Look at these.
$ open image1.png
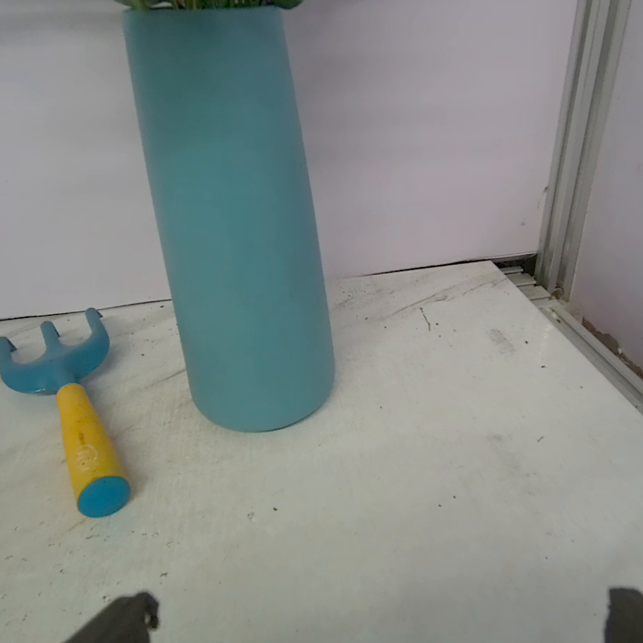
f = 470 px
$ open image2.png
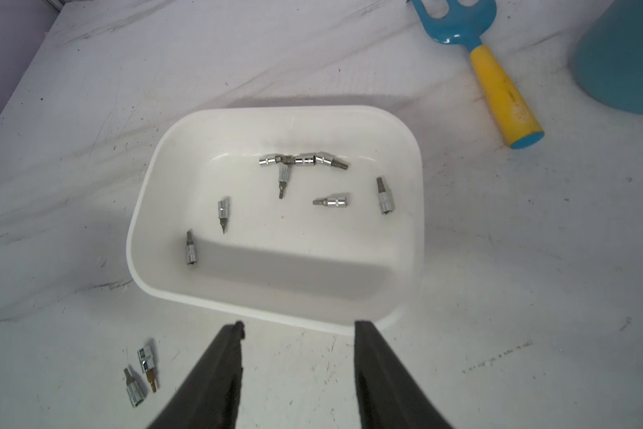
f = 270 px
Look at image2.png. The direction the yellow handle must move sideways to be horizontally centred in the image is left.
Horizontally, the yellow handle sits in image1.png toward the left.
